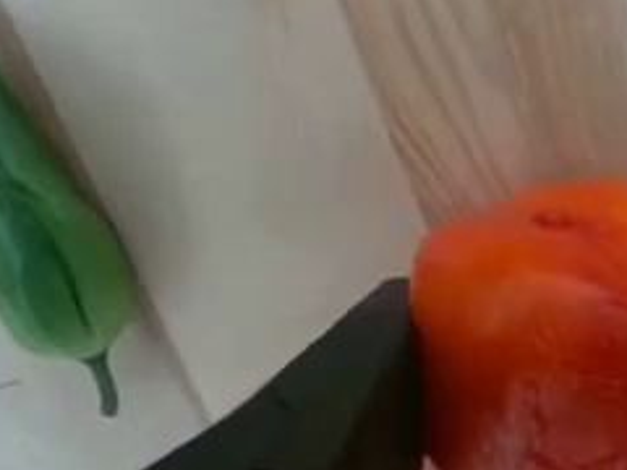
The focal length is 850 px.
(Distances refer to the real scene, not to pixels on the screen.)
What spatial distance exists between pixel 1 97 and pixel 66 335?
3.4cm

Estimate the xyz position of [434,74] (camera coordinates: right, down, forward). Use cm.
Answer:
(1.7, -2.2, 11.5)

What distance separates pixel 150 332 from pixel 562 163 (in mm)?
68

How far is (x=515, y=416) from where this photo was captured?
0.09 m

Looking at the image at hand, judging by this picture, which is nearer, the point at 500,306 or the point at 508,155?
the point at 500,306

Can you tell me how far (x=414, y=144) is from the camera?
0.12 m

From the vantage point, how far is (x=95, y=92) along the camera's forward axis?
127mm

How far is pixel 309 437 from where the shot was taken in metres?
0.07

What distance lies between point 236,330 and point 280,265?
0.01m

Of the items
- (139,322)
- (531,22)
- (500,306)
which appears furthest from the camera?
(139,322)

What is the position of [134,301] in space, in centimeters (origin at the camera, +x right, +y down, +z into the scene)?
(-2.5, 0.9, 13.2)

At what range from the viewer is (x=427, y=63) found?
0.12 meters

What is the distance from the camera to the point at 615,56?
10.8cm

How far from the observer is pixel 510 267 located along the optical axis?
89mm

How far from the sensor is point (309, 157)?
0.12m

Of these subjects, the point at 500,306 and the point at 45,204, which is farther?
the point at 45,204
